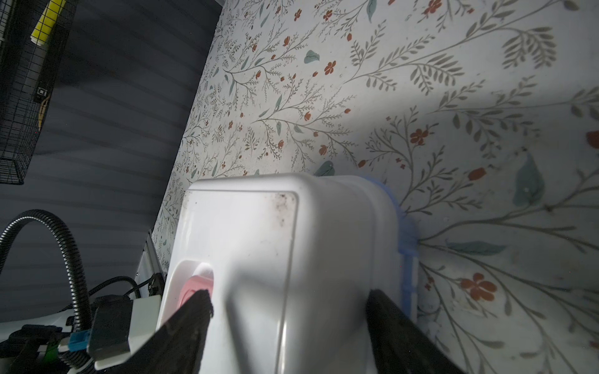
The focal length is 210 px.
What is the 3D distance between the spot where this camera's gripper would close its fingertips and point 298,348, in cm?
2.2

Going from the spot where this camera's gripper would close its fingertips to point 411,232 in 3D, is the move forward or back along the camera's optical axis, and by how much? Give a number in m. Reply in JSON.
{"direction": "forward", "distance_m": 0.068}

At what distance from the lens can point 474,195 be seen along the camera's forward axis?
141mm

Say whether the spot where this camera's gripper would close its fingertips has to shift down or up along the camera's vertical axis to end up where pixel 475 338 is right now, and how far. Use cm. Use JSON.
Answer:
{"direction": "down", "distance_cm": 3.9}

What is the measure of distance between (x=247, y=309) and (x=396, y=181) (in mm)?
150

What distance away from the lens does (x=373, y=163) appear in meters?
0.20

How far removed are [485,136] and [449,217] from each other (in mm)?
57

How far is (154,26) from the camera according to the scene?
1.856 ft

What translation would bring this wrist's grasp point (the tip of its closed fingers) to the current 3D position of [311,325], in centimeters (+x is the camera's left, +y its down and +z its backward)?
(-0.9, -0.1, 1.7)

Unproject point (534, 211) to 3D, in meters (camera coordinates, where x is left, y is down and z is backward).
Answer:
(-0.143, 0.016, -0.121)

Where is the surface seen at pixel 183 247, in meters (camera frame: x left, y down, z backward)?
(0.078, 0.045, -0.155)

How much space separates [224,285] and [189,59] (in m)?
0.72

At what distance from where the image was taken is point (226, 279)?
0.11 metres

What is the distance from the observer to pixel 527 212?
12.3 cm

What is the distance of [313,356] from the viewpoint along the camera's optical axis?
0.08m

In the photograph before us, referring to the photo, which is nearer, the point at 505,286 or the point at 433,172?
the point at 505,286

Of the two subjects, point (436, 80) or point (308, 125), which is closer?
point (436, 80)

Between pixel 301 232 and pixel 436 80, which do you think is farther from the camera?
pixel 436 80

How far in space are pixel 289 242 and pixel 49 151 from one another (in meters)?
0.73

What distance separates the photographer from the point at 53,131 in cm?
50.2

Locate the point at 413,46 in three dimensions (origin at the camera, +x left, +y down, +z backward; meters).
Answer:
(-0.115, -0.117, -0.192)

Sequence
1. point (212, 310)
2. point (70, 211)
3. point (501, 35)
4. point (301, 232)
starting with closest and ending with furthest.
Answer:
1. point (301, 232)
2. point (212, 310)
3. point (501, 35)
4. point (70, 211)

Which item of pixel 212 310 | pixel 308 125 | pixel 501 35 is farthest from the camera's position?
pixel 308 125

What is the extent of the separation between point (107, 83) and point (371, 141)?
670mm

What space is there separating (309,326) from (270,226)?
0.126 feet

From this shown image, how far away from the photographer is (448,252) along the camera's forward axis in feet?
0.47

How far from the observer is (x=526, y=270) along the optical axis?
0.12 meters
